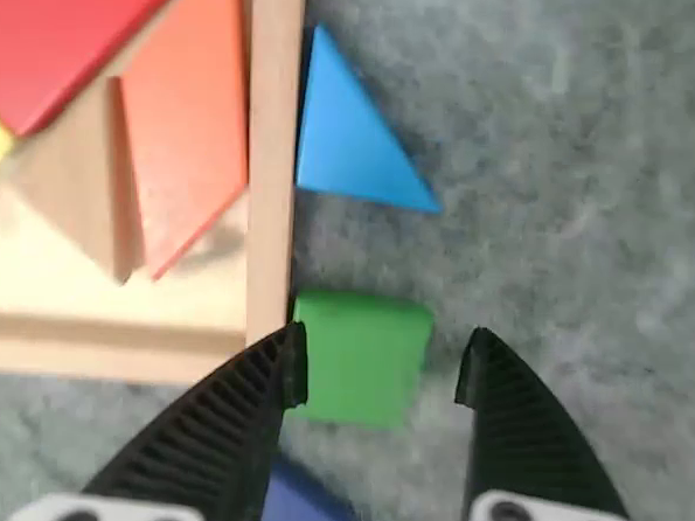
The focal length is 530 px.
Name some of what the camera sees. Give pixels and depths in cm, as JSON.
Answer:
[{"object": "plain wood-coloured triangle", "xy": [69, 200], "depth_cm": 12.9}, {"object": "green square", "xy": [361, 358], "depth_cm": 13.9}, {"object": "blue triangle", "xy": [349, 148], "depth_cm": 12.1}]

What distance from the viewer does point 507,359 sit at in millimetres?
112

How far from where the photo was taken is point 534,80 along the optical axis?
0.121 m

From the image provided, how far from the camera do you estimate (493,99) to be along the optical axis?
0.404ft

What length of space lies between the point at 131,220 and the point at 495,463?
101 mm

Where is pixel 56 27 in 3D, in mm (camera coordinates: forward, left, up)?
(115, 64, 51)

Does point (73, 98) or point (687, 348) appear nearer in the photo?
point (73, 98)

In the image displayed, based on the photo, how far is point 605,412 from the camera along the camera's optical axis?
15.3 cm

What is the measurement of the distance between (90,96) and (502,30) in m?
0.095

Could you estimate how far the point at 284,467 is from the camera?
0.159 m

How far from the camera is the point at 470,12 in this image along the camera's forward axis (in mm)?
117

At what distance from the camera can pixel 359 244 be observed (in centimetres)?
13.6

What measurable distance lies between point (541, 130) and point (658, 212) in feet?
0.122

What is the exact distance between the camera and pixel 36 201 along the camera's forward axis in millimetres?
131

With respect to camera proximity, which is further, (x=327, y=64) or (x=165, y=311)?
(x=165, y=311)

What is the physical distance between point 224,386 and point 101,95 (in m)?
0.073

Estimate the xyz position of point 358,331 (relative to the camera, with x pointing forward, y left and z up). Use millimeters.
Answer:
(136, -3, -18)

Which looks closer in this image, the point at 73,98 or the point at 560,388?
the point at 73,98
